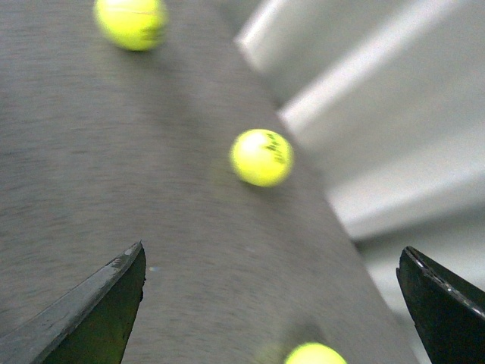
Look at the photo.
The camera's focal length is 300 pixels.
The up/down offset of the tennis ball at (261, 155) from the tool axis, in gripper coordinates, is 7 cm down.
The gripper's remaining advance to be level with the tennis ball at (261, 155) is 24 cm.
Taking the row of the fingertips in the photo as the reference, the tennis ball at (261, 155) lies above it.
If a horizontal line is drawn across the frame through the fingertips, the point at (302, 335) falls below it.
